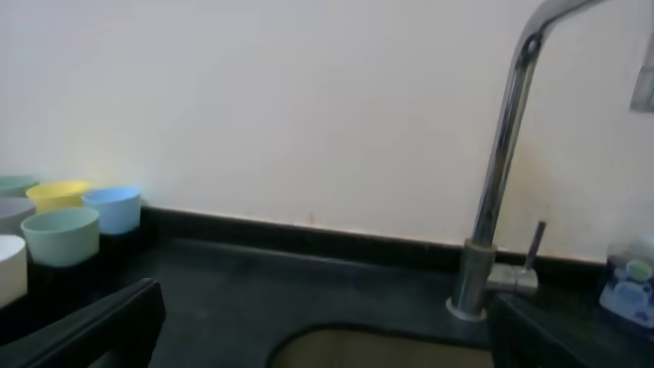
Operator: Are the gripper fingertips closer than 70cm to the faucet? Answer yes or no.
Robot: Yes
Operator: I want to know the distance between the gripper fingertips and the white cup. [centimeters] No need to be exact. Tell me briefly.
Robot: 39cm, roughly.
